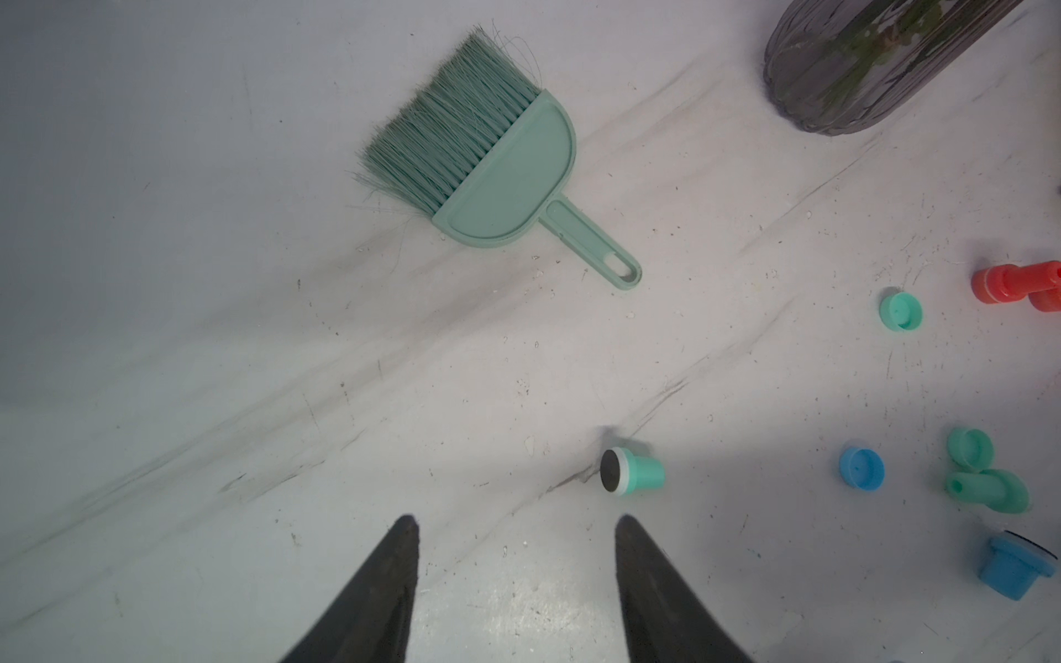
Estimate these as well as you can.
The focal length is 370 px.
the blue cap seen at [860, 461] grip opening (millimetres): 31
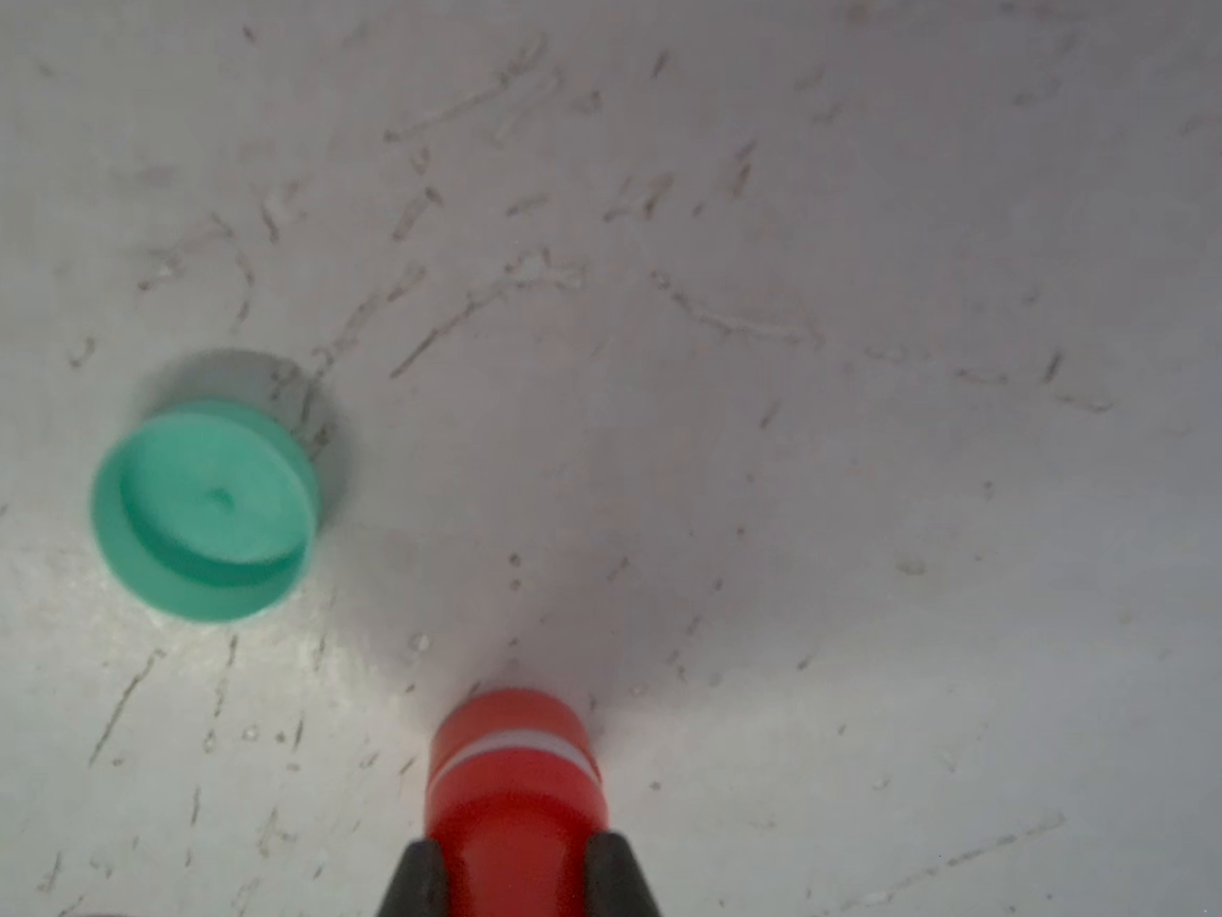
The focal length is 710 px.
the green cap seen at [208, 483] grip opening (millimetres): 28
